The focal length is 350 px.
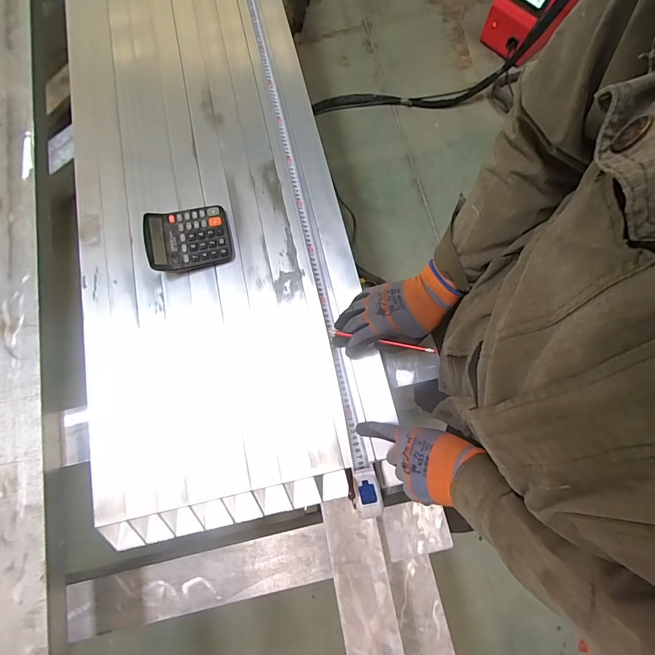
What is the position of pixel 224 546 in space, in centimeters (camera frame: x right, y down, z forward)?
(-20.7, 44.1, 71.2)

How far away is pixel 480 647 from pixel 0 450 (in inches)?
57.11

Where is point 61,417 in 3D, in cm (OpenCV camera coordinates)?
(-48.1, 16.2, 63.8)

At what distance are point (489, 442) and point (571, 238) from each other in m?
0.175

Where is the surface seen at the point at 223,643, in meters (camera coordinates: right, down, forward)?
(-0.345, 1.050, 1.172)

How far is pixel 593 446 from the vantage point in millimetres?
229

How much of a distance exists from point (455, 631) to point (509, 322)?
1.364 metres

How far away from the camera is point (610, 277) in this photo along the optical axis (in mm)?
197

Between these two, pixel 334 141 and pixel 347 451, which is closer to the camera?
pixel 347 451

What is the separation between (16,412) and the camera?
607 millimetres

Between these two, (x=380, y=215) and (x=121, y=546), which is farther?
(x=380, y=215)

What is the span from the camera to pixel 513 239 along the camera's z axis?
1.425 feet

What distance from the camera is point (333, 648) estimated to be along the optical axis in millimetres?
1174

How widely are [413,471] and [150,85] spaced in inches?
35.15

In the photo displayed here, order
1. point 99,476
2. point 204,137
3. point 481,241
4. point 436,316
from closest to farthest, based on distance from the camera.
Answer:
point 481,241 → point 436,316 → point 99,476 → point 204,137

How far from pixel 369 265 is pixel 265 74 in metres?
0.808

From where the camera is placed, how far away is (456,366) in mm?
500

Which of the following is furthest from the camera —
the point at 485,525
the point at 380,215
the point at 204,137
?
the point at 380,215

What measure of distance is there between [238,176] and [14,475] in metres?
0.650

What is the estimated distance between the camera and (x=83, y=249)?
0.669 metres

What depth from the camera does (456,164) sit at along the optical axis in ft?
4.970

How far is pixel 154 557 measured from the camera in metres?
0.705

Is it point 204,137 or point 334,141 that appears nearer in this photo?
point 204,137
